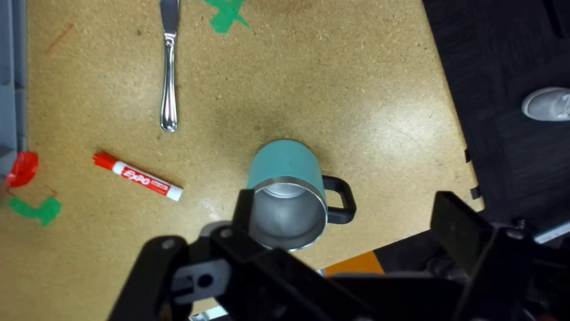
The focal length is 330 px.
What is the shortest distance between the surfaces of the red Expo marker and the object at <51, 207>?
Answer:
roughly 11.9 cm
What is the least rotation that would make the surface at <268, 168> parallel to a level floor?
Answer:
roughly 87°
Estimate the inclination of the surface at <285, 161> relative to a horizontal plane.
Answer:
roughly 87°
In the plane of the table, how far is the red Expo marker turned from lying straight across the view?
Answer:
roughly 29°
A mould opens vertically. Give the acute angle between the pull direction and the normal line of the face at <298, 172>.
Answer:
roughly 89°
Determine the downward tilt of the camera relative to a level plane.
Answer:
roughly 63°
